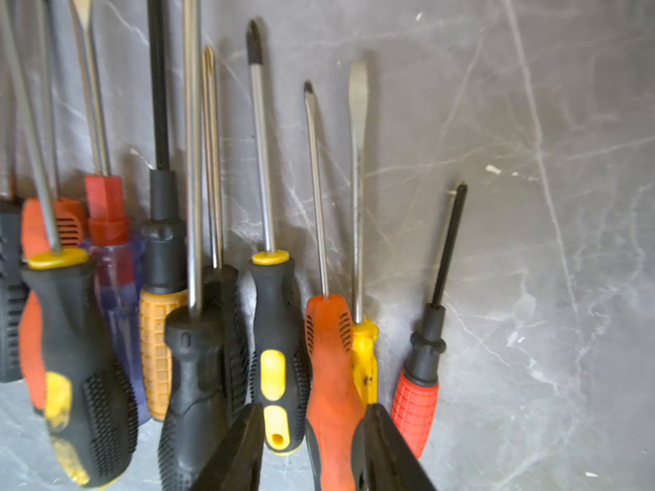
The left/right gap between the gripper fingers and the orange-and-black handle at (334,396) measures 1cm to the right.
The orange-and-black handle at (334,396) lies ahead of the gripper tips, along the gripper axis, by 2cm.
